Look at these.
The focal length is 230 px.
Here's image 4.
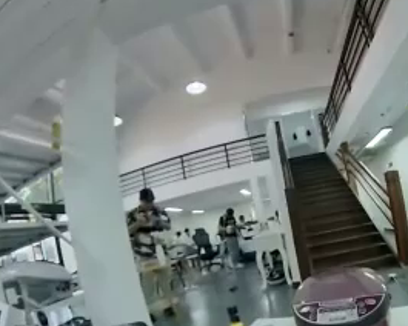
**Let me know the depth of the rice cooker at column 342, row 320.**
I'd say 32 centimetres.

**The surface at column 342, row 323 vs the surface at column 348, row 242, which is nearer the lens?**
The surface at column 342, row 323 is closer.

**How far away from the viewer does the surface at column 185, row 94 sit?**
It's roughly 844 centimetres from the lens.

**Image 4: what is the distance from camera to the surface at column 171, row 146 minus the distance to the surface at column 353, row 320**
Around 794 centimetres, I think.

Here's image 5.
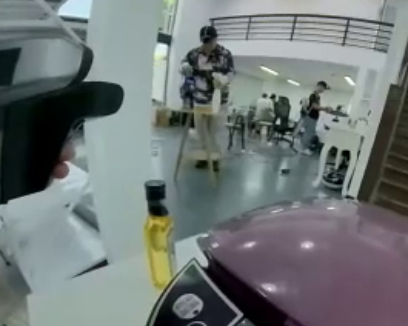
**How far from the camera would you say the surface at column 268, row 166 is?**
It's roughly 341 centimetres from the lens.

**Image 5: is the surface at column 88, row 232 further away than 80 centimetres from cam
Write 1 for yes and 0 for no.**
1

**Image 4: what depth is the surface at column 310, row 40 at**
Depth: 671 centimetres.

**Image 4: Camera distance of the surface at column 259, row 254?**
The camera is 289 centimetres from the surface at column 259, row 254.

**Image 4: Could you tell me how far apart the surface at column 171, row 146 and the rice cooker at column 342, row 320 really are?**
approx 809 centimetres

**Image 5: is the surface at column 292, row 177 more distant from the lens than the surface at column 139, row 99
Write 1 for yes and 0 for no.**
1

